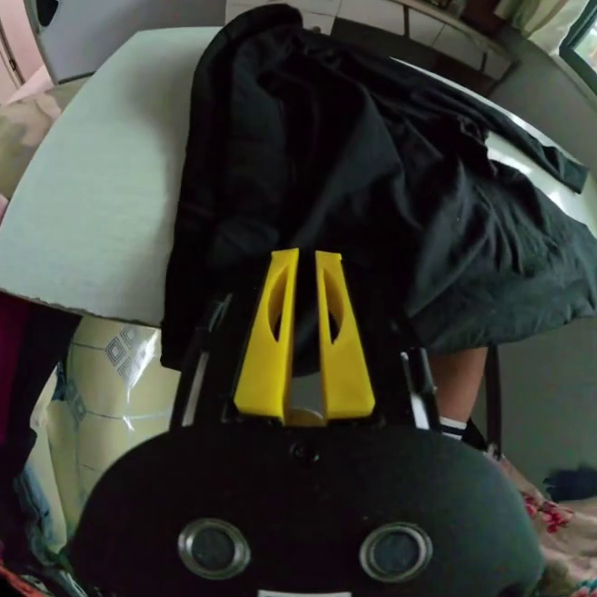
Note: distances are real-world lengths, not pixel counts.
How far is the spot at pixel (462,214) located from the spot at pixel (121,303)?
Answer:
287 millimeters
Estimate depth: the spot at pixel (372,159).
Answer:
183 millimeters
How far does the spot at pixel (180,70) lie from the point of view of this shot?
Answer:
204 millimeters
Which is closest to the camera between the spot at pixel (462,214) and the spot at pixel (335,47)?
Answer:
the spot at pixel (462,214)
Tell me the distance from the camera to the spot at pixel (366,413).
Answer:
63 millimeters
I'm checking: the spot at pixel (441,323) further than 100 millimeters from the camera?
Answer:
yes
What depth does the camera see the spot at pixel (121,303) at?
Answer:
154 millimeters
